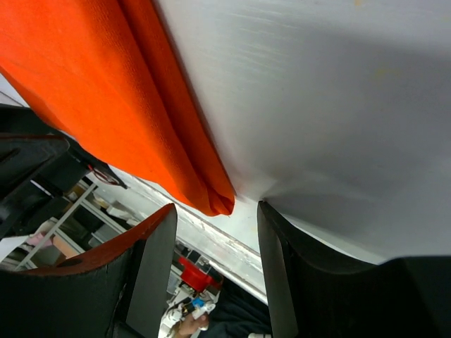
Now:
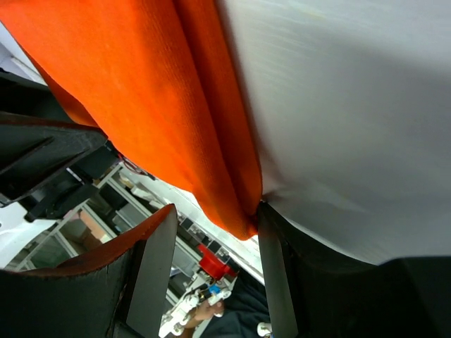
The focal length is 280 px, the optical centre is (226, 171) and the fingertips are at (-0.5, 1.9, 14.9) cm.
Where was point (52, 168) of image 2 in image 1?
[17, 180]
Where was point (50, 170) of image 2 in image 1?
[15, 183]
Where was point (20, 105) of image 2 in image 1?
out of view
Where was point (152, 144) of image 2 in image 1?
[112, 132]
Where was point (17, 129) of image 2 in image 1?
out of view
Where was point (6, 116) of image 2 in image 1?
out of view
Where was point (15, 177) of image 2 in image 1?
out of view
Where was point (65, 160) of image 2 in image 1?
[31, 170]
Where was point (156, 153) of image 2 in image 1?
[117, 142]
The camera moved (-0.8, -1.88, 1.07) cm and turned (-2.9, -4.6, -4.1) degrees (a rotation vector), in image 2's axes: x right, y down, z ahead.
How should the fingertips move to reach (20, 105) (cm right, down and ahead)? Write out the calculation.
Same point in image 1: out of view, so can't triangulate
Estimated depth ≈ 21.9 cm
Right of the camera ≈ -16.4 cm
Down from the camera ≈ -5.2 cm
Offset = (right, down, depth) − fingertips = (-16.4, -5.2, 21.9) − (-0.5, 1.9, 14.9) = (-15.9, -7.1, 7.0) cm
Is that point where the fingertips would close? no
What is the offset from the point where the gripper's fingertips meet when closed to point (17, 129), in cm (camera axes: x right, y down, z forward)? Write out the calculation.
Same point in image 1: out of view, so can't triangulate
Estimated depth ≈ 18.4 cm
Right of the camera ≈ -14.0 cm
Down from the camera ≈ -2.8 cm
Offset = (right, down, depth) − fingertips = (-14.0, -2.8, 18.4) − (-0.5, 1.9, 14.9) = (-13.5, -4.7, 3.5) cm
Is that point where the fingertips would close? no
